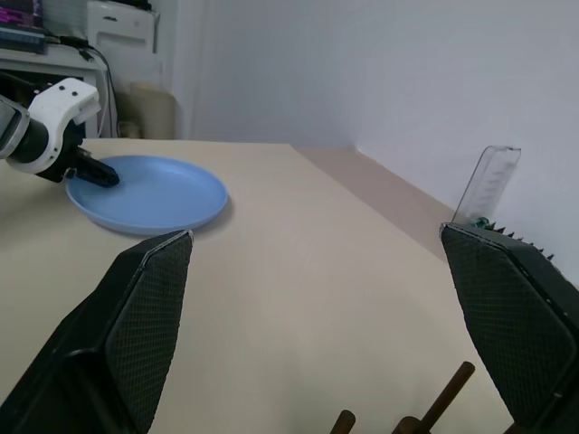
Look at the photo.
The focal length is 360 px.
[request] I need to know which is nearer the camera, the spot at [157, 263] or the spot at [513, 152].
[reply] spot at [157, 263]
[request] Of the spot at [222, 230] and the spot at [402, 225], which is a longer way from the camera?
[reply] spot at [402, 225]
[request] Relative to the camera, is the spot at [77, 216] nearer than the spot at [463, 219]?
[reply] yes
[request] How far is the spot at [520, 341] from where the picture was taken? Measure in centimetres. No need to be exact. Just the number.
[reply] 7
